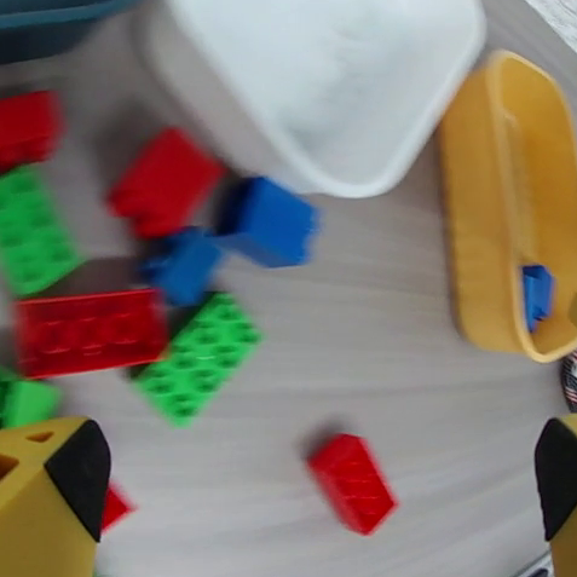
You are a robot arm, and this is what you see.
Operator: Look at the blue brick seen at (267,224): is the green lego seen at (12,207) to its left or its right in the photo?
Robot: left
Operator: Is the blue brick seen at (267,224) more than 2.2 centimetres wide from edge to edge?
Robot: yep
